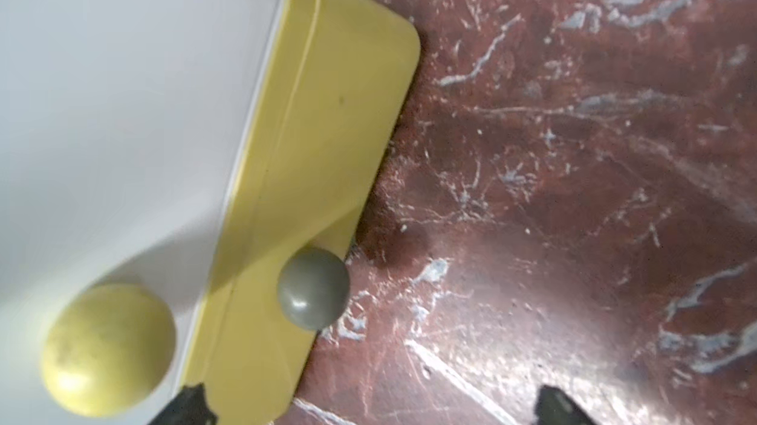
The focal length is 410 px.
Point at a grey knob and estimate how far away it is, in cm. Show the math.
Pixel: (312, 286)
Edges: (282, 271), (345, 307)
Apparent size = sqrt((345 - 282)**2 + (307 - 271)**2) = 73 px
Actual size ~ 2.7 cm
Depth = focal length * actual size / apparent size = 410 * 2.7 / 73 = 15.2 cm
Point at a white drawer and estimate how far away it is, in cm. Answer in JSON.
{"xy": [98, 70], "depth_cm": 8.4}
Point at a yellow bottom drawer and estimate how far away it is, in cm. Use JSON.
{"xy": [331, 134], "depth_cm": 14.5}
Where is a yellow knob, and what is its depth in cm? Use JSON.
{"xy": [109, 349], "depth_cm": 9.1}
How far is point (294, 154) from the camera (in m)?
0.14
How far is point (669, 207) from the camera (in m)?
0.12
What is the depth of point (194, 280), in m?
0.13
